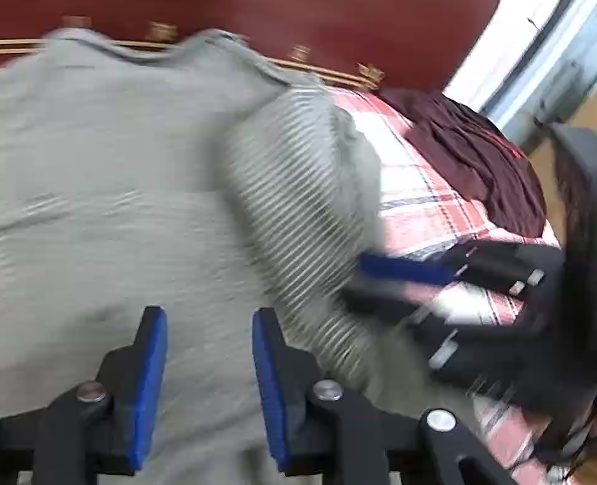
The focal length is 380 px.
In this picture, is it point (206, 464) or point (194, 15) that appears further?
point (194, 15)

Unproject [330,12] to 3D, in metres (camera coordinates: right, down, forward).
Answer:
(0.043, -0.224, 0.332)

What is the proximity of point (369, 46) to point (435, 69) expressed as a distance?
0.521ft

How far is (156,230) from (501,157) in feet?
1.571

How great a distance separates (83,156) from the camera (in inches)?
6.59

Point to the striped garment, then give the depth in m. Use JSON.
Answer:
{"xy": [76, 219], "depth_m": 0.150}

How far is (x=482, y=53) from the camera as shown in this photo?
611 millimetres

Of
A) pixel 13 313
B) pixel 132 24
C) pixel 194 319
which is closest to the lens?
pixel 13 313

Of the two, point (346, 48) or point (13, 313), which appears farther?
point (346, 48)

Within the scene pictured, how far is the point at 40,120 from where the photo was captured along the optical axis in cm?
16.1

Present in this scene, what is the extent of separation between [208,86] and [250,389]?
193 mm

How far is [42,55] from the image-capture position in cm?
17.3

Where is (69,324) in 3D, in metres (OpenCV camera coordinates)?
(-0.090, 0.035, 0.132)

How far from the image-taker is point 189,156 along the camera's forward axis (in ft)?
0.666

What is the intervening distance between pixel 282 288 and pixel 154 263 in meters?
0.063

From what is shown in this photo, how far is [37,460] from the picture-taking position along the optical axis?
0.154 feet

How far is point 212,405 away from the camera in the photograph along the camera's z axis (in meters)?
0.149

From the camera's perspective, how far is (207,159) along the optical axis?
8.19 inches
